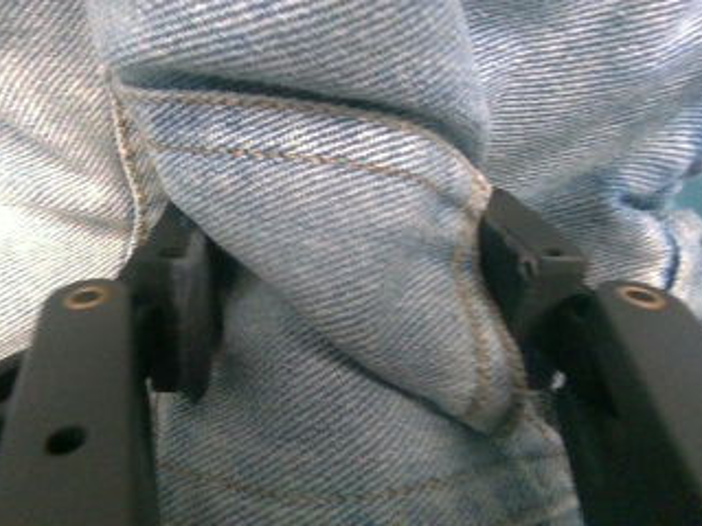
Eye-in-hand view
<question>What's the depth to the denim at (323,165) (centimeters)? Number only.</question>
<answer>7.6</answer>
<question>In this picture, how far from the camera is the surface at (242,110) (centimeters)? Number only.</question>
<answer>7.9</answer>
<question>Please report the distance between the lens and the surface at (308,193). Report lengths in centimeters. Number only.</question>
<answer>7.6</answer>
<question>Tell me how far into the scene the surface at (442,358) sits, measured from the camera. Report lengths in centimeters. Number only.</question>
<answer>8.8</answer>
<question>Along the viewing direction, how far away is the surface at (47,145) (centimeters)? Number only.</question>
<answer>10.5</answer>
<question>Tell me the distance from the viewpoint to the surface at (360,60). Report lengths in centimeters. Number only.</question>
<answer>8.1</answer>
